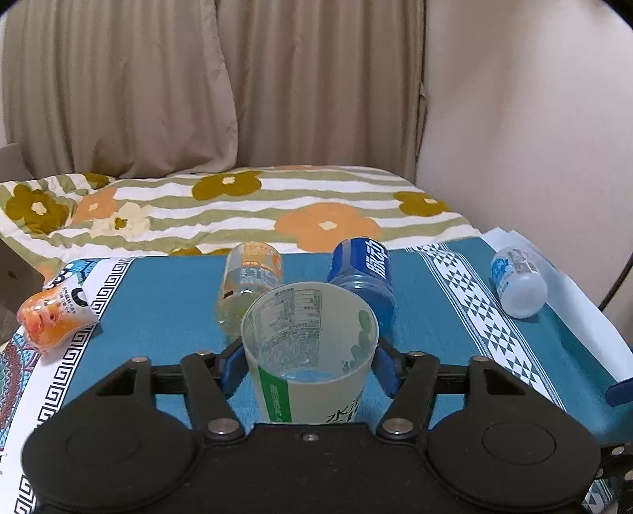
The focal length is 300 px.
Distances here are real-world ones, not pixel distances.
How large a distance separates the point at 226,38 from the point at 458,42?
3.221 ft

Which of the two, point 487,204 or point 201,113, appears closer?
point 487,204

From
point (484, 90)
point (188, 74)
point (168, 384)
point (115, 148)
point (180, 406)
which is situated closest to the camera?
point (168, 384)

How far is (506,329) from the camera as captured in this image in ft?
0.882

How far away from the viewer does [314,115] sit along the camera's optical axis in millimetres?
1261

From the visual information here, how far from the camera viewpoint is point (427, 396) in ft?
0.238

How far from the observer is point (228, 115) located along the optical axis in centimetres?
106.5

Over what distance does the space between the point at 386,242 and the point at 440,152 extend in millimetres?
721

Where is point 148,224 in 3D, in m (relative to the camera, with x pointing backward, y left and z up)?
(-0.840, 0.523, 0.159)

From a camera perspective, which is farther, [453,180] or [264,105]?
[264,105]

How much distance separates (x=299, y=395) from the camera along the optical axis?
11.1cm

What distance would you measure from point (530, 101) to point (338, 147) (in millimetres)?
951

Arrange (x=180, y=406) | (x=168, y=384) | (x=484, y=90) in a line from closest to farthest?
(x=168, y=384) < (x=180, y=406) < (x=484, y=90)

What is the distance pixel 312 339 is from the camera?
0.529 feet

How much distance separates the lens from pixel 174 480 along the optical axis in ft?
0.135

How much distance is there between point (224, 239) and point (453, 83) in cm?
110.3

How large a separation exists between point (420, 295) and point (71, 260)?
0.917 metres

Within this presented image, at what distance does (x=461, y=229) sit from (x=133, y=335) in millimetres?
809

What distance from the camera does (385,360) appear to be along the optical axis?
11.3 cm

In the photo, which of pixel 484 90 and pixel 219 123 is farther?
pixel 219 123

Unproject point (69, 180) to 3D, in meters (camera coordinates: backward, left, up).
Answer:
(-1.026, 1.179, 0.457)

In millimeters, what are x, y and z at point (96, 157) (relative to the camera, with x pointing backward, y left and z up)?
(-1132, 1105, 601)

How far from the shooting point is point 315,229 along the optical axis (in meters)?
0.806
